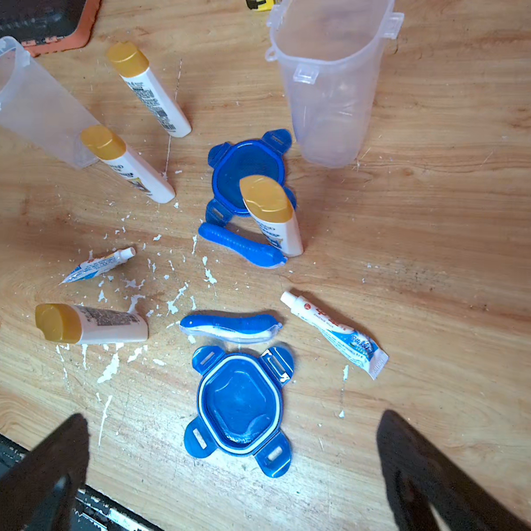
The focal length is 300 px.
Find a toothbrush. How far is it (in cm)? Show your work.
Position in the image: (232, 328)
Edge pixels: (180, 329), (281, 329)
Apparent span = 281 - 180 = 101 px
True span ≈ 10.7 cm
Distance = focal length * true span / apparent span = 300 * 10.7 / 101 = 31.8 cm
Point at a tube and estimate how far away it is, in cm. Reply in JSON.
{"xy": [333, 333], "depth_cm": 26.4}
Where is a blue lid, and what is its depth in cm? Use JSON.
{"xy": [239, 409], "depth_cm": 29.1}
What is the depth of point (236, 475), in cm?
28.1
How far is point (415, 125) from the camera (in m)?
0.30
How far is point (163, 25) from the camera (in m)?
0.45
